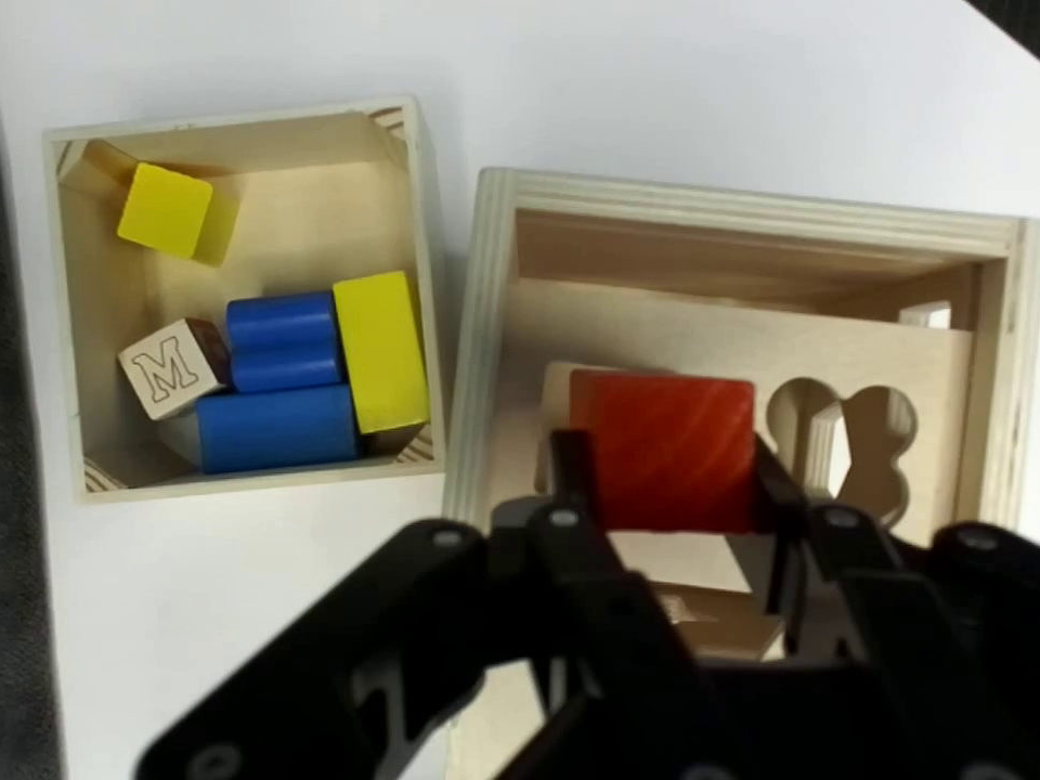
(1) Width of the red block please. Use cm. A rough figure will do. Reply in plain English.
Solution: The real width of the red block is roughly 3 cm.
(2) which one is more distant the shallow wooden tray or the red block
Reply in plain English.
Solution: Of the shallow wooden tray and the red block, the one farther from the camera is the shallow wooden tray.
